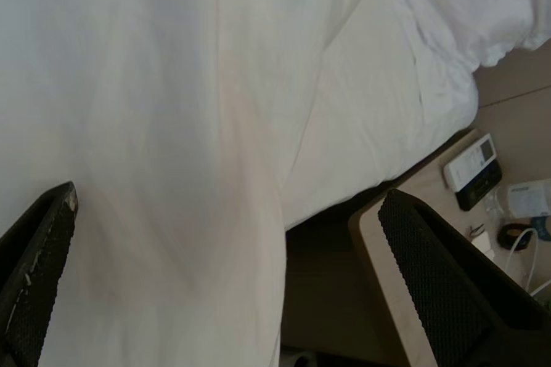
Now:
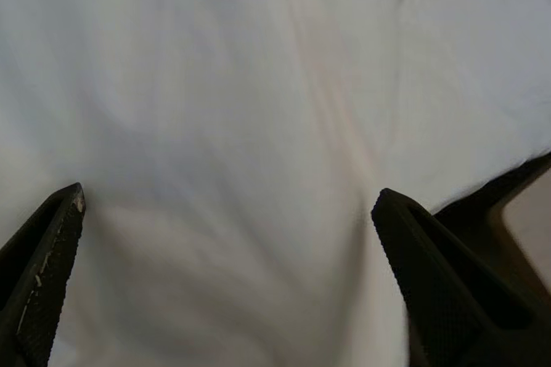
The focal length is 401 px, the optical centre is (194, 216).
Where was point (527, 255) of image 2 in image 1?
[369, 259]
